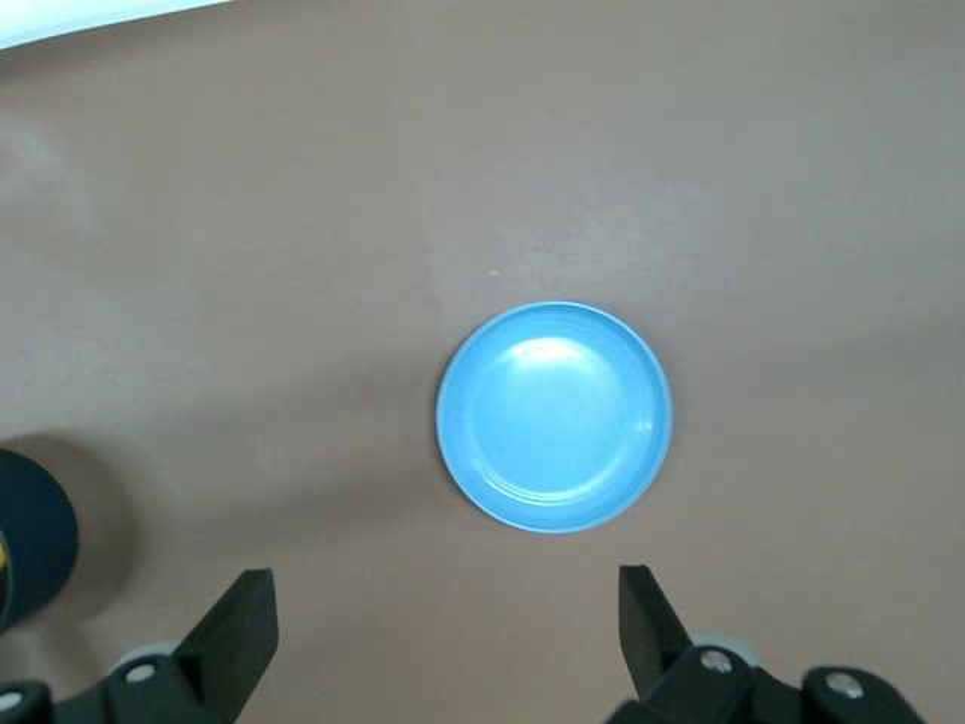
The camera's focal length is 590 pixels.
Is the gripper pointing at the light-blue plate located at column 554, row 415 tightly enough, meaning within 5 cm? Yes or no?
no
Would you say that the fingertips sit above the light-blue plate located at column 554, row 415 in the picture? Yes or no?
no
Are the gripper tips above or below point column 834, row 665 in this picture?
above
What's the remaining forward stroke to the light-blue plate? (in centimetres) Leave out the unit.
34.3
